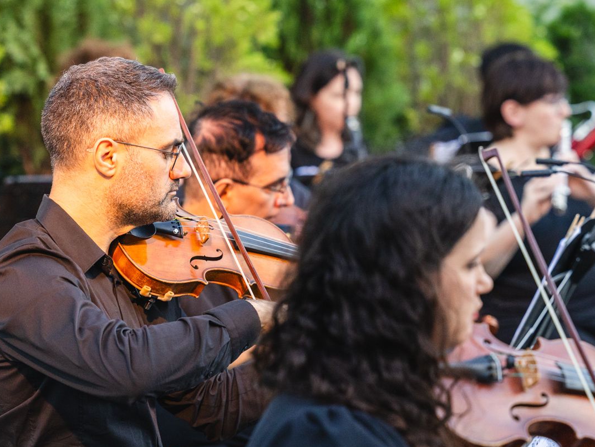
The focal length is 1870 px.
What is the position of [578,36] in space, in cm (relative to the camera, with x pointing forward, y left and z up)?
(1628, -246, 164)

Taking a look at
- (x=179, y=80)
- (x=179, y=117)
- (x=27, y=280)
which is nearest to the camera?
(x=27, y=280)

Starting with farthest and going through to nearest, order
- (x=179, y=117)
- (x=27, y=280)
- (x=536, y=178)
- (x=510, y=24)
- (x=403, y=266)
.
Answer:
(x=510, y=24)
(x=536, y=178)
(x=179, y=117)
(x=27, y=280)
(x=403, y=266)

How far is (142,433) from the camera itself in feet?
12.8

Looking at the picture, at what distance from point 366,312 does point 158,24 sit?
28.9ft

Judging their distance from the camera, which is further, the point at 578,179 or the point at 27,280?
the point at 578,179

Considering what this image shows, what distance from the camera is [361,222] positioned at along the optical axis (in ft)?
9.11

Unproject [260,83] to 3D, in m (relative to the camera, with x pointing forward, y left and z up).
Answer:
(7.95, 0.16, 0.60)

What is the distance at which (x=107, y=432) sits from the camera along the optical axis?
12.3 ft

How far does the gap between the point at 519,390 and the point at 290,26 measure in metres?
9.97

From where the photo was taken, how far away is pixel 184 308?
4.85m

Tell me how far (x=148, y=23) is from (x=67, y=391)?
791 centimetres

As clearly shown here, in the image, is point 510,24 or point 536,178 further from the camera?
point 510,24

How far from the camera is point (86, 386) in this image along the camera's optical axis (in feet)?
11.4

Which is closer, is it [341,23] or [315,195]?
[315,195]

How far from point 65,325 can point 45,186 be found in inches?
128

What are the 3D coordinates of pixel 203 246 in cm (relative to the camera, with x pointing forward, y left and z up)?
(443, 22, -6)

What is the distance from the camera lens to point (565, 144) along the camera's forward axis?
7.72 meters

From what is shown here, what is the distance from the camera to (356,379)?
2.75 m

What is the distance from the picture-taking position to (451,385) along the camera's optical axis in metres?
2.96

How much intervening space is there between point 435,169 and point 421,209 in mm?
140

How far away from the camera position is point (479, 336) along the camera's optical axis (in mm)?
3603

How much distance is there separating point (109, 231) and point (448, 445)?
1348 mm
